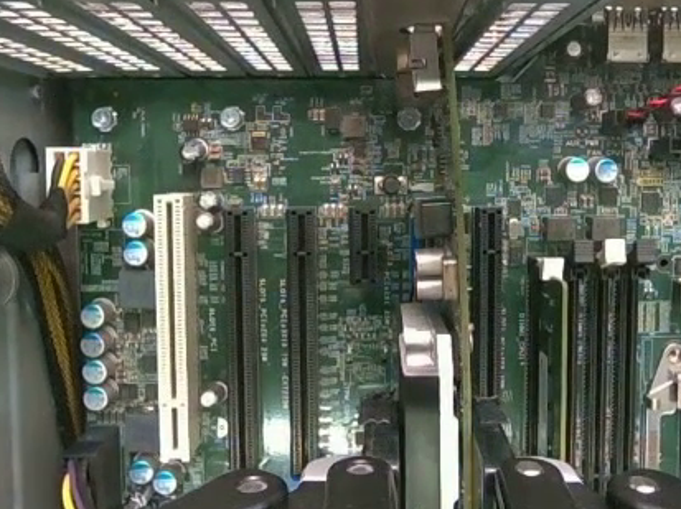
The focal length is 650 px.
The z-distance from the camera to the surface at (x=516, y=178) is eight inches.
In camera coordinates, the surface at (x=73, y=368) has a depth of nine inches.
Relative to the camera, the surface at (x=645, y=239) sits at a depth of eight inches.
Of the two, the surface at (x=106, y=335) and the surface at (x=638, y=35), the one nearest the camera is the surface at (x=638, y=35).
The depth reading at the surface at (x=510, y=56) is seven inches.
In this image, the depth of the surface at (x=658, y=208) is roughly eight inches.
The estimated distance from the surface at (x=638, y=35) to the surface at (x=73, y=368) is eight inches.
